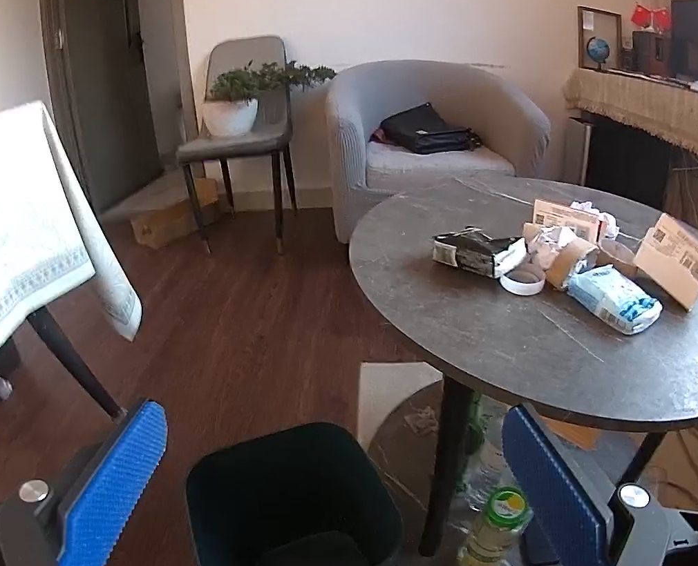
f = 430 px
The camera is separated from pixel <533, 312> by 0.31 m.
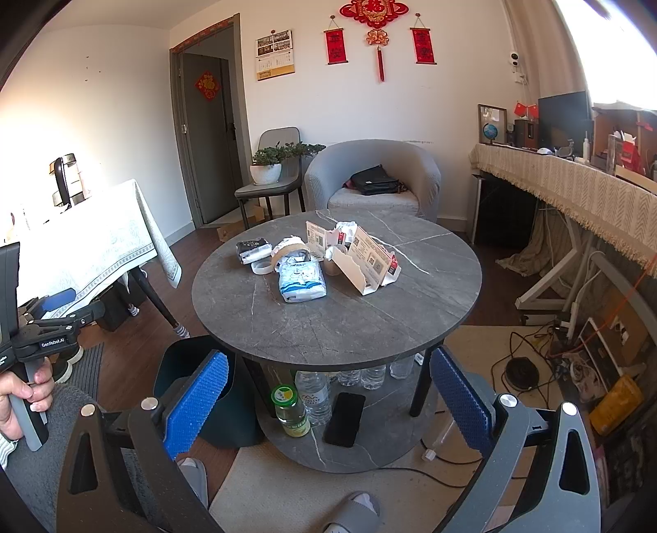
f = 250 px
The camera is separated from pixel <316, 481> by 0.48 m.
